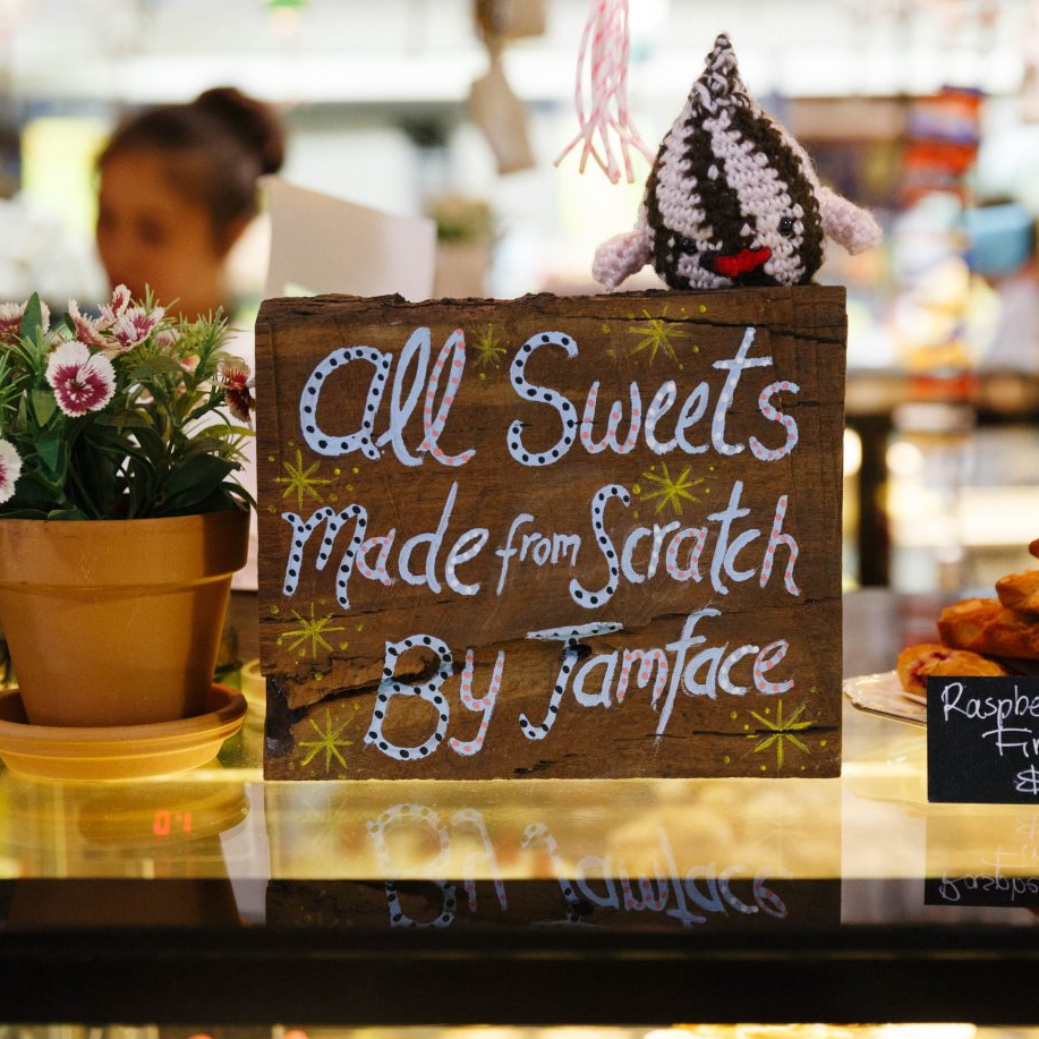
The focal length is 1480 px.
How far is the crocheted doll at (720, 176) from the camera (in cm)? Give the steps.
Endpoints: (602, 244), (879, 243)
True size ~ 17.5 cm
Size in the image = sqrt((879 - 602)**2 + (244 - 243)**2) = 277 px
Depth = focal length * true size / size in the image = 1480 * 17.5 / 277 = 93.5 cm
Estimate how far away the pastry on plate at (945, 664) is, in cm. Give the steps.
Endpoints: (903, 689), (1001, 664)
True size ~ 7.3 cm
Size in the image = sqrt((1001 - 903)**2 + (689 - 664)**2) = 101 px
Depth = focal length * true size / size in the image = 1480 * 7.3 / 101 = 107.0 cm
